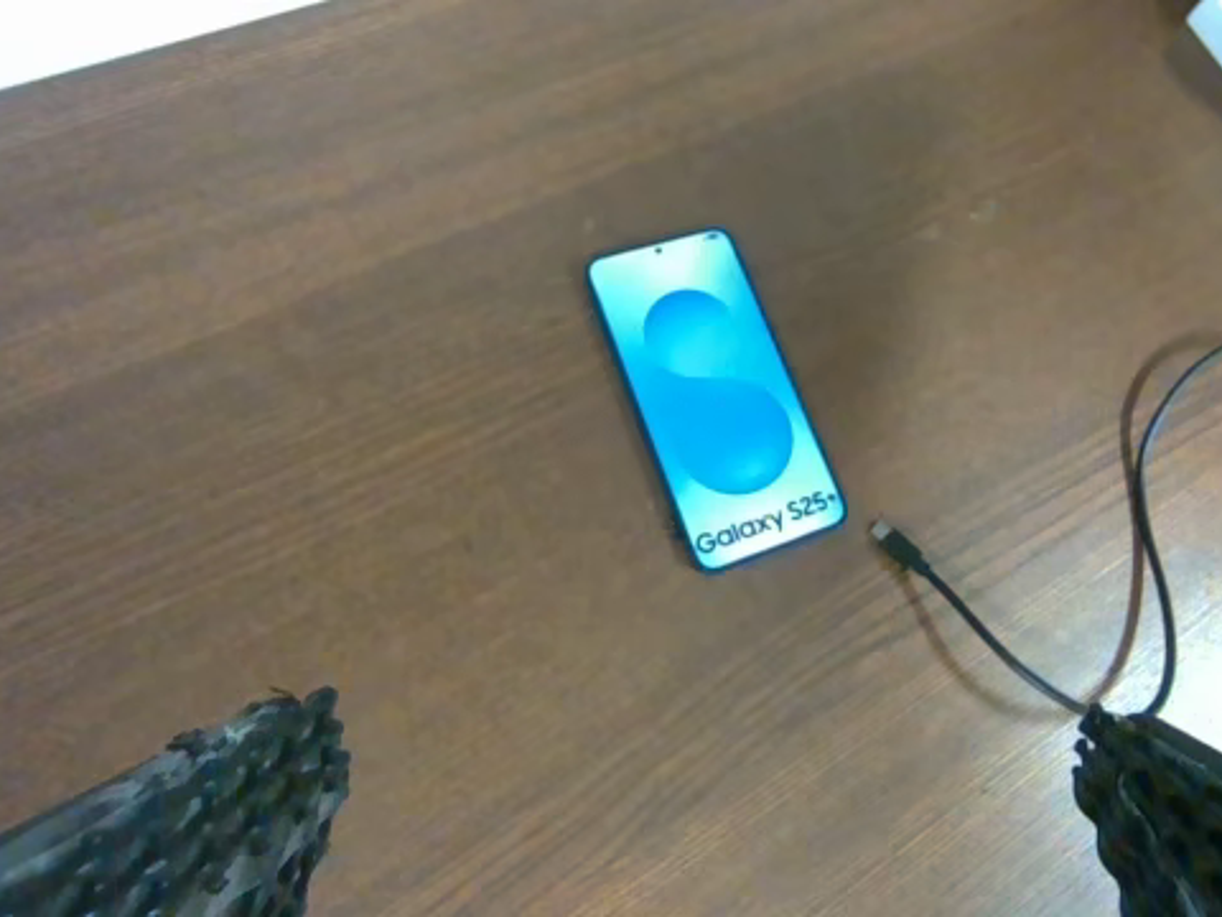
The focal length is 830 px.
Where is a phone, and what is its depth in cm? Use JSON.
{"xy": [752, 482], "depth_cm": 37.3}
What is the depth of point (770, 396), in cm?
38.7
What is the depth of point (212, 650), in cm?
31.7
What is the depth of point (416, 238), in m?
0.386
